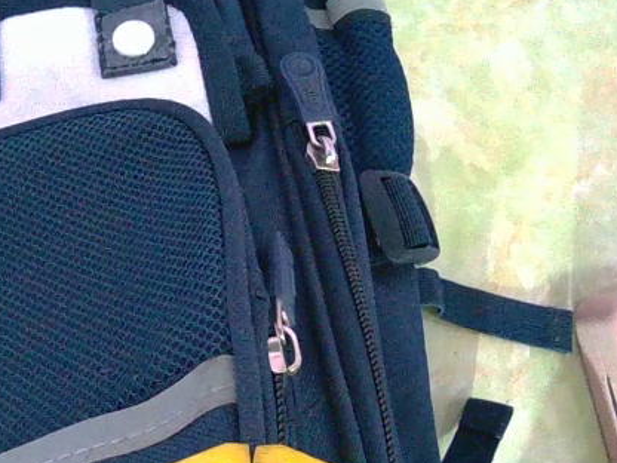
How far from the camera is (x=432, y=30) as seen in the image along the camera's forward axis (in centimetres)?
36.3

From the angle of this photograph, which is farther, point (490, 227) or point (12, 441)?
point (490, 227)

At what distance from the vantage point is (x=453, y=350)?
0.322 metres

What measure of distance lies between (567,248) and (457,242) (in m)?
0.079

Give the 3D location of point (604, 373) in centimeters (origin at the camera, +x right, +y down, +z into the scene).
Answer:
(16.4, 7.9, 34.0)

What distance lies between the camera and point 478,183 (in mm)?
352

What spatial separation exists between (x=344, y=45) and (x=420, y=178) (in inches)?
4.86

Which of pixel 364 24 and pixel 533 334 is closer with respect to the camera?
pixel 364 24

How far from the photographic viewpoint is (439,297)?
31.9 centimetres

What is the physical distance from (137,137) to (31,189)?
34mm

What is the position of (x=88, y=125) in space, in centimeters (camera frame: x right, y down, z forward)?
(-6.5, -3.1, 16.7)

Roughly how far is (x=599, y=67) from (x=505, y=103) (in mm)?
88

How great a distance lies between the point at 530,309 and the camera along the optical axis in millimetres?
347

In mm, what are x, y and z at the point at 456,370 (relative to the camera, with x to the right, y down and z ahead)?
(79, 75, 320)

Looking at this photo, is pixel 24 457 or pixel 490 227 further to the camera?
pixel 490 227

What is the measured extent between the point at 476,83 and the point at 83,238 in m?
0.281

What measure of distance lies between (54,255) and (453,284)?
0.758ft

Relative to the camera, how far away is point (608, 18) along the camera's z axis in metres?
0.427

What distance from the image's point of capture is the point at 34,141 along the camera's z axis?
16.5 centimetres

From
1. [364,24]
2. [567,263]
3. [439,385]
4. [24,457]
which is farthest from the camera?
[567,263]

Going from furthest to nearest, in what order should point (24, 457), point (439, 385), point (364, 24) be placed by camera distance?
point (439, 385), point (364, 24), point (24, 457)

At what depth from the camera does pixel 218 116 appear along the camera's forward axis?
0.195 metres

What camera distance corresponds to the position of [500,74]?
37.7cm
